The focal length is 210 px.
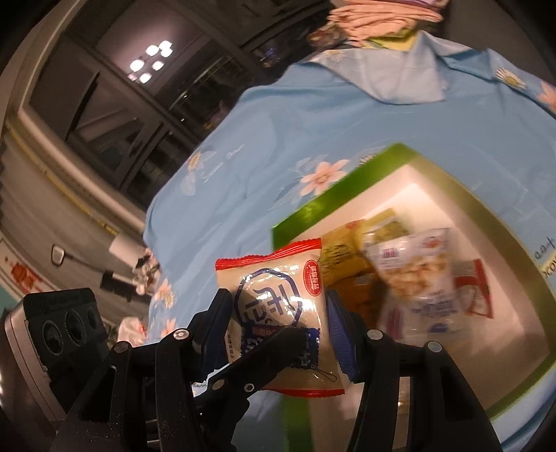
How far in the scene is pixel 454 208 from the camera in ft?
0.52

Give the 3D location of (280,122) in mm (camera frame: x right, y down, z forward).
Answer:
(10, -319, 534)

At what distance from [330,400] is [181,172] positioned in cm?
75.8

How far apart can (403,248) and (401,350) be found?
0.10m

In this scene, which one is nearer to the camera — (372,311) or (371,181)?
(372,311)

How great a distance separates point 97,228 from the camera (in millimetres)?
1128

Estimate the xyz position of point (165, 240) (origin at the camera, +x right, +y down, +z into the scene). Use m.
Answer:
(-0.425, 0.009, 0.742)

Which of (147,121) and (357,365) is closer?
(357,365)

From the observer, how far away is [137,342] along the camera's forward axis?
0.77m

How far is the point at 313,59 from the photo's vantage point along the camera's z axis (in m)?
0.40

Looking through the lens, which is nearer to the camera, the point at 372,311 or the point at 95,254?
the point at 372,311

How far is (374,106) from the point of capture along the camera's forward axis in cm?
42.7

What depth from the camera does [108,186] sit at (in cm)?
116.0

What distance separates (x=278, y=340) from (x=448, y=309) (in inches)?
4.19

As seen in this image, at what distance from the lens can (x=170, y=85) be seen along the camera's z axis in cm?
91.7

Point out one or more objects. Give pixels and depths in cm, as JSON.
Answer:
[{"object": "green box", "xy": [330, 194], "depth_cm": 25.1}]

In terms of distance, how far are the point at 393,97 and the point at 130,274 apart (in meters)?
1.89

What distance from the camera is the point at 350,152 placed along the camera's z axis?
0.38 metres
